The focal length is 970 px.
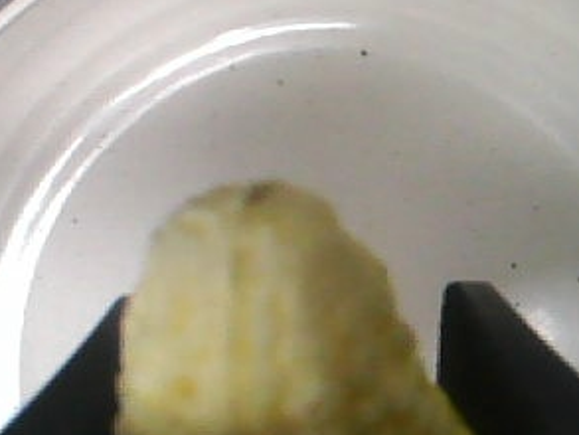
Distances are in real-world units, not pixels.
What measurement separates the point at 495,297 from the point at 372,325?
0.026 meters

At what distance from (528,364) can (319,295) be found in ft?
0.077

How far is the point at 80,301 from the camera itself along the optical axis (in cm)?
21.5

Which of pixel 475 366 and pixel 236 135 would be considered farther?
pixel 236 135

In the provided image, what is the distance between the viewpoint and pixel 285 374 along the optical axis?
0.281ft

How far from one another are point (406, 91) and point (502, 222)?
0.033 metres

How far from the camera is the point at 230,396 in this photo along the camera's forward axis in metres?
0.086

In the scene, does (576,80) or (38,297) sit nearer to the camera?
(576,80)

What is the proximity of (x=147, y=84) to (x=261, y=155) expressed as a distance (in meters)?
0.028

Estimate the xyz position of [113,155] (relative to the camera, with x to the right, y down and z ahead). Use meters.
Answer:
(-0.037, -0.013, 0.208)

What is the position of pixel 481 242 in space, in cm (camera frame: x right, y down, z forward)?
(4.0, 0.5, 20.3)

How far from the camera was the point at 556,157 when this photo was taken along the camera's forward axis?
0.197 metres

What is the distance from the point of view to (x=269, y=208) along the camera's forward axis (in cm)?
9.2

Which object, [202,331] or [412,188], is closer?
[202,331]

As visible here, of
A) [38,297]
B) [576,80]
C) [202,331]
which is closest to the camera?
[202,331]

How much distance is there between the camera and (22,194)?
0.680 feet

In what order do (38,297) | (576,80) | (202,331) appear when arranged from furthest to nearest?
(38,297), (576,80), (202,331)

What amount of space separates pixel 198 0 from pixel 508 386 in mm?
122

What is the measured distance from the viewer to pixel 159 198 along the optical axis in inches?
8.25

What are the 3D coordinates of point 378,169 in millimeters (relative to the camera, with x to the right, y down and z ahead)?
(19, -10, 204)

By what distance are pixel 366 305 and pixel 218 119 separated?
11.9 centimetres

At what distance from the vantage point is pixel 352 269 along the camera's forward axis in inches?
3.65

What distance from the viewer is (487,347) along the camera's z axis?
10.1 centimetres
